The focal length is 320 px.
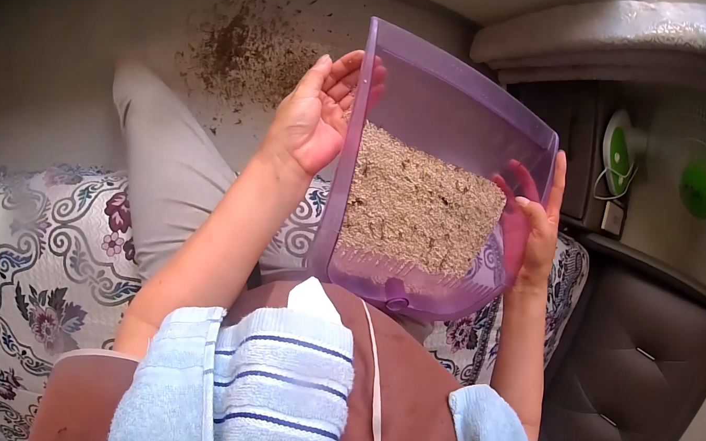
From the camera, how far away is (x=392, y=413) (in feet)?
0.581

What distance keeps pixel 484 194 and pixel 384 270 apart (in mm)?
148

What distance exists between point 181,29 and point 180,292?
2.579 ft

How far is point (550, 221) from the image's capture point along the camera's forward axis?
31.9cm

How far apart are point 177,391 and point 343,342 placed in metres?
0.095

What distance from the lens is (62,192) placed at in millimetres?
350

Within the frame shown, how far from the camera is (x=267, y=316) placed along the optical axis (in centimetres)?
16.7

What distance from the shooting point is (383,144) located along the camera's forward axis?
309mm

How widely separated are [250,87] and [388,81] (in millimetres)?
621

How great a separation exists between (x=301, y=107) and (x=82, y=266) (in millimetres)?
396

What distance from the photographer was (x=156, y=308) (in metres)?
0.218

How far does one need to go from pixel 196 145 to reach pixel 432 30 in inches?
34.26

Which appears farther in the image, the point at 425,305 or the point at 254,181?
the point at 425,305

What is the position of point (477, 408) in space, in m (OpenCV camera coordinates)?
(0.092, 0.123, 0.181)

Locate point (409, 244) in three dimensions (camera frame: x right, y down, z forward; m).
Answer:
(0.062, 0.025, 0.347)

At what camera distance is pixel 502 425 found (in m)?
0.171

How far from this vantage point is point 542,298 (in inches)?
12.57

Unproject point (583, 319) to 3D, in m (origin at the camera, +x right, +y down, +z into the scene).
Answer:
(0.790, 0.292, 0.831)

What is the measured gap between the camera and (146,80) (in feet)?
1.382

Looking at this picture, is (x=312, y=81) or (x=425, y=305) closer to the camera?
(x=312, y=81)
